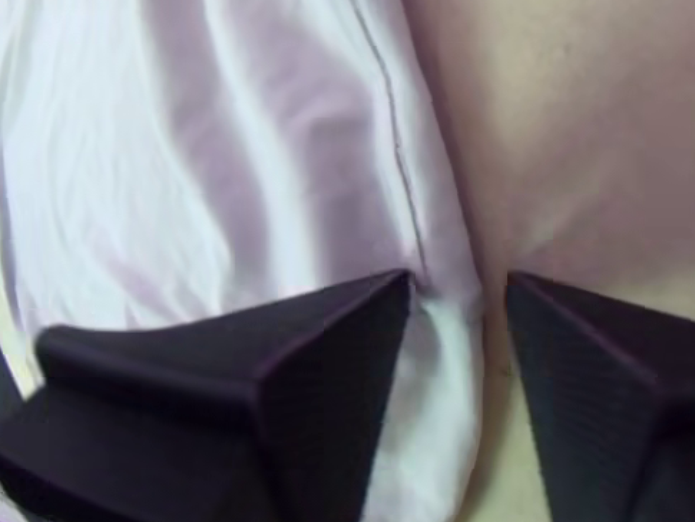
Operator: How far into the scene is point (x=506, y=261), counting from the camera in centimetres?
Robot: 10.8
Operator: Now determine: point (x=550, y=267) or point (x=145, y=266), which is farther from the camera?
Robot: point (x=145, y=266)
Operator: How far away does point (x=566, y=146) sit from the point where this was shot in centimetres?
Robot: 9.3
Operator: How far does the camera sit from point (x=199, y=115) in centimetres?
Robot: 14.1
